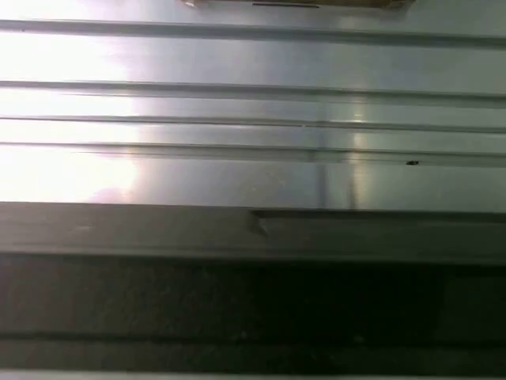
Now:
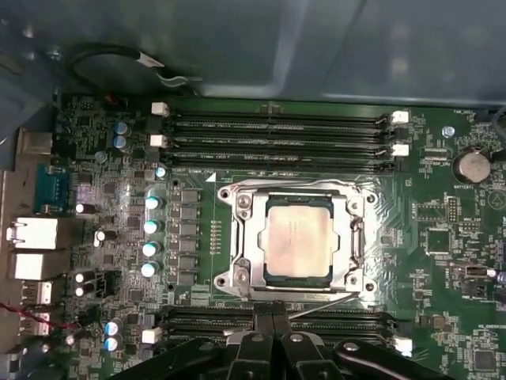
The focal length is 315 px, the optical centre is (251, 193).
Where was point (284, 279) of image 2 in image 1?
out of view
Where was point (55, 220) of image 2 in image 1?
out of view
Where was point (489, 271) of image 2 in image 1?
out of view
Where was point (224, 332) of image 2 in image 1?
out of view
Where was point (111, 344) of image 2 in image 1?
out of view
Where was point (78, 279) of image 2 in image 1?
out of view
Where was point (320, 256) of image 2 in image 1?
out of view
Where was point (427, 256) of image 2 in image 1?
out of view
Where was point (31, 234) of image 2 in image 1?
out of view
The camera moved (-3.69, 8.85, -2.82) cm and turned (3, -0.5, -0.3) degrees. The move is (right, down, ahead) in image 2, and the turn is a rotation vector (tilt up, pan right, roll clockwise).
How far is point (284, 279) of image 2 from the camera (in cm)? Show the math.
Match in image 1: out of view, so can't triangulate
Estimated depth ≈ 19.5 cm
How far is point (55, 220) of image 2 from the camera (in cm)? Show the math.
Match in image 1: out of view, so can't triangulate
Estimated depth ≈ 17.1 cm
